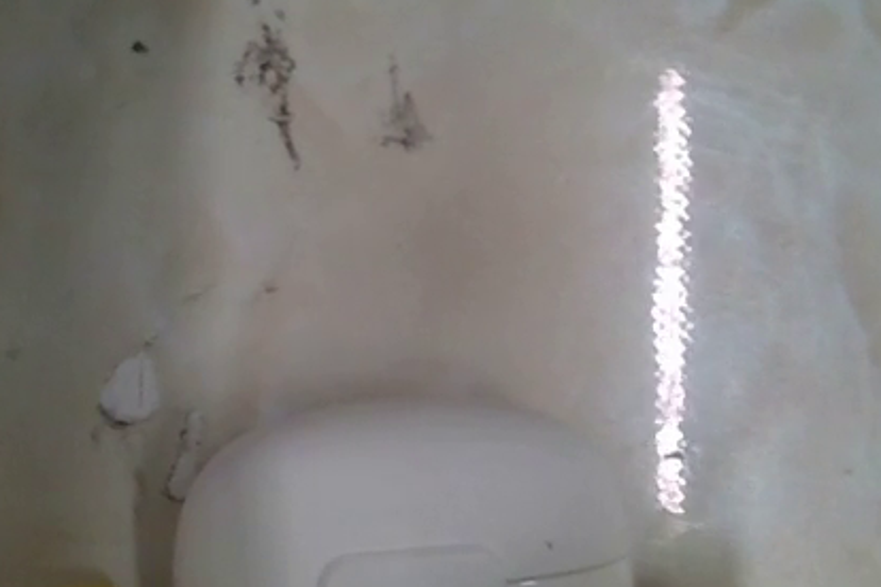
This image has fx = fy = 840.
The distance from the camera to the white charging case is 7 cm.
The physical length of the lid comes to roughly 4 cm.
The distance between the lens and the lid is 8 cm.
